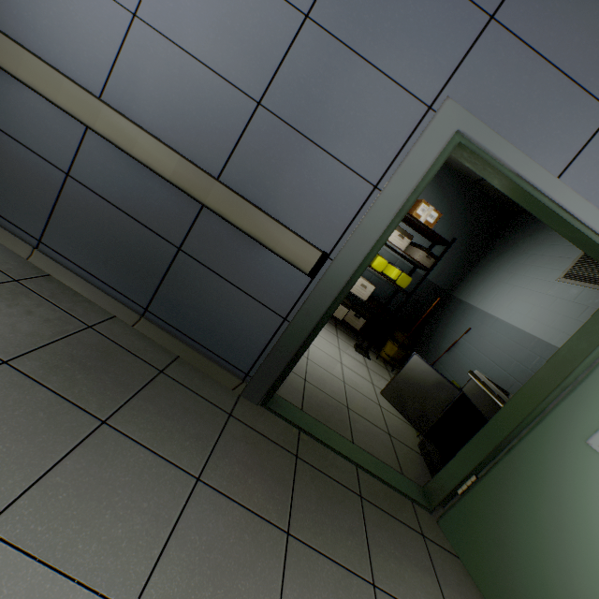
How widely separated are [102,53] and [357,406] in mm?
3321

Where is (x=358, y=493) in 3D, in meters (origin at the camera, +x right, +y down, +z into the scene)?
(0.39, 1.27, 1.95)

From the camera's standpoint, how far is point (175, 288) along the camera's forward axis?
198cm

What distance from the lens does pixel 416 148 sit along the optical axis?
5.48 feet

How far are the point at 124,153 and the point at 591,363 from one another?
3137 mm

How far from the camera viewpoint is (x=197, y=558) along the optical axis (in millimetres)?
1122

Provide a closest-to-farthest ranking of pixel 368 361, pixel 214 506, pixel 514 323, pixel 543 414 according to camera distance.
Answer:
pixel 214 506 → pixel 543 414 → pixel 514 323 → pixel 368 361

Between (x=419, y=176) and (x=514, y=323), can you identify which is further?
(x=514, y=323)

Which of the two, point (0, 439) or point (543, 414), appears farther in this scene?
point (543, 414)

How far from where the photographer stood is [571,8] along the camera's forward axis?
1.50 metres

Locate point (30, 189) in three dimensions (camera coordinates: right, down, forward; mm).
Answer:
(-1712, -700, 1905)

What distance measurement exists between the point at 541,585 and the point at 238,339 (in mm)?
2177

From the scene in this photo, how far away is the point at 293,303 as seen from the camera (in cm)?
195

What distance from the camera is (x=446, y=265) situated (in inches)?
215

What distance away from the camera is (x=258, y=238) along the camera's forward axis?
1.81m

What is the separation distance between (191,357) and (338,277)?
1.14 m

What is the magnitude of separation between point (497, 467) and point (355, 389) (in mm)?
1578

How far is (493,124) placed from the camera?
1.64 meters

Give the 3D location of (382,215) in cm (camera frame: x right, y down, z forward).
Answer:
(49, -49, 176)

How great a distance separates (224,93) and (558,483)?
294 cm

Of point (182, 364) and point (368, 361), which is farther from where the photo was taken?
point (368, 361)

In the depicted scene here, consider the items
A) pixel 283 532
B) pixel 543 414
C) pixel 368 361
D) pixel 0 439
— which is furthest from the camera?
pixel 368 361

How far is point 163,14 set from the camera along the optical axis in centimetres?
164
